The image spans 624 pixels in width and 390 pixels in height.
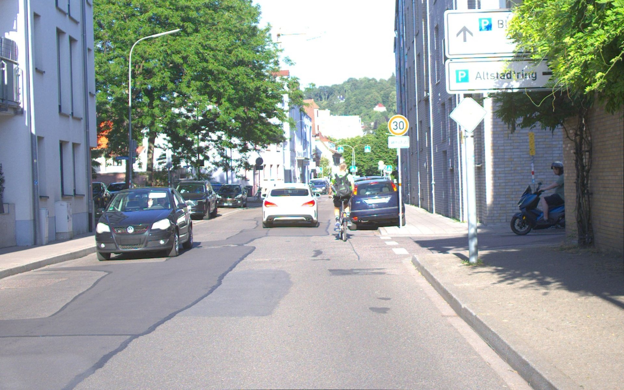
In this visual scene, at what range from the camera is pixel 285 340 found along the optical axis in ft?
36.7

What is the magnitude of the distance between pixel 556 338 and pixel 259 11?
169 feet

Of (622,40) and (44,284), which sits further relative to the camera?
(44,284)

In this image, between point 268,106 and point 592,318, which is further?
point 268,106

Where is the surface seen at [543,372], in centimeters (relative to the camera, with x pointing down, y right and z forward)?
(136, 176, 839)

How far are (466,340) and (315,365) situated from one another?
6.39 feet

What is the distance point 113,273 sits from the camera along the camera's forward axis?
19699mm

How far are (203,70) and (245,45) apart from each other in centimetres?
374

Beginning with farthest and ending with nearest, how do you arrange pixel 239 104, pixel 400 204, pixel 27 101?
1. pixel 239 104
2. pixel 400 204
3. pixel 27 101

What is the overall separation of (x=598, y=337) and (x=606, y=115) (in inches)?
346

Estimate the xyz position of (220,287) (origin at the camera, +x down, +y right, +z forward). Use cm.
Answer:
(141, -132, 1642)

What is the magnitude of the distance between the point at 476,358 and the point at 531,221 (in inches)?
672

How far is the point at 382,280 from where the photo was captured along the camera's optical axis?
17.0 m

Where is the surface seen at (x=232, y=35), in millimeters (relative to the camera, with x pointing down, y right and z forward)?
(-7723, -3887, 55847)

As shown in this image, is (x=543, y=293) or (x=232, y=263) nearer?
(x=543, y=293)

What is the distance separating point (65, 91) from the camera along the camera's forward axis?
100 ft

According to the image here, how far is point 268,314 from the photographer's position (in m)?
13.3

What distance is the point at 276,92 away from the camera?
208ft

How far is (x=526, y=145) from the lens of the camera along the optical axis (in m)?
29.7

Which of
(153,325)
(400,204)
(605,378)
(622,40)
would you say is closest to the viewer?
(605,378)

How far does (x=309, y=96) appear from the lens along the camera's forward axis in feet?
210

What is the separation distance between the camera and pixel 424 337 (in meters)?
11.2

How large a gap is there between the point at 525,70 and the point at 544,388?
30.0 ft
